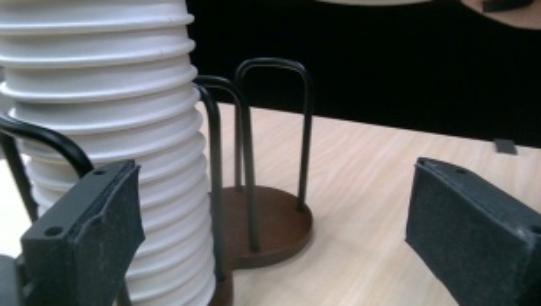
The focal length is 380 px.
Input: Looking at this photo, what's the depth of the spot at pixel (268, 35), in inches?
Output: 50.1 inches.
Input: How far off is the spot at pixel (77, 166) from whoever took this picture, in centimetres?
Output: 13.2 centimetres.
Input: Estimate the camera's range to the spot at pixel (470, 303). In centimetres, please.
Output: 8.1 centimetres.
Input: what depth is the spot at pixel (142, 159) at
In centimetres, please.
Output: 15.6 centimetres.
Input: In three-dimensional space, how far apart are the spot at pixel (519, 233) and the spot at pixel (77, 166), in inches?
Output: 5.1 inches.
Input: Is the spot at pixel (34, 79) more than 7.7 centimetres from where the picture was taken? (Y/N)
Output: Y.
